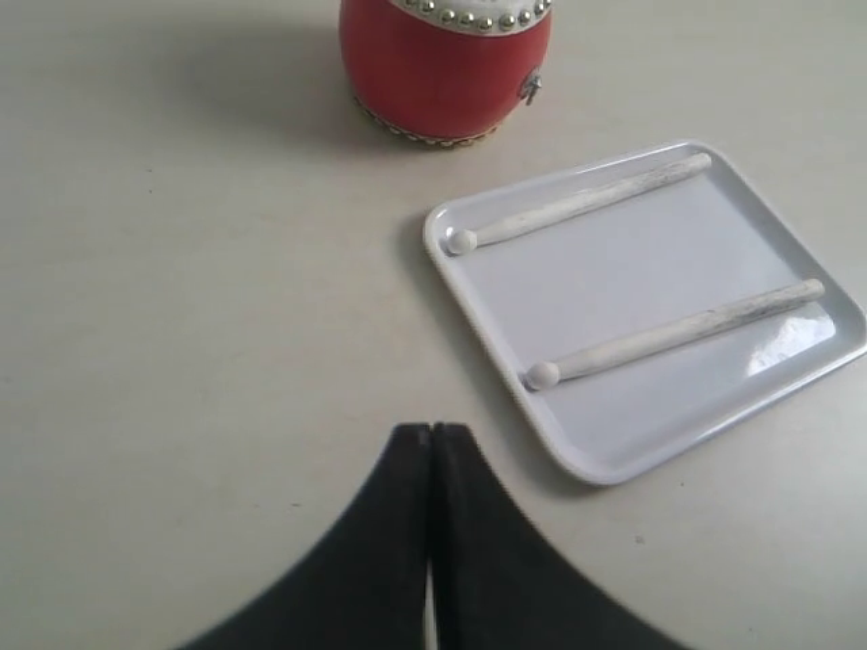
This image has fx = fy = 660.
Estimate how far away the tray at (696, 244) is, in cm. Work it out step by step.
True span ≈ 20.0 cm
Opposite edges: (582, 166), (725, 428)
Span in pixels = sqrt((725 - 582)^2 + (428 - 166)^2) = 298 px
Distance = focal length * true span / span in pixels = 660 * 20.0 / 298 = 44.3 cm
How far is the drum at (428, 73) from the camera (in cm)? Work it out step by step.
True span ≈ 12.6 cm
Opposite edges: (348, 73), (539, 73)
Span in pixels = 539 - 348 = 191 px
Distance = focal length * true span / span in pixels = 660 * 12.6 / 191 = 43.5 cm
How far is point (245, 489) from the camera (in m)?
0.311
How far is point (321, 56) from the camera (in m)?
0.490
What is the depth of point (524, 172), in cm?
46.8
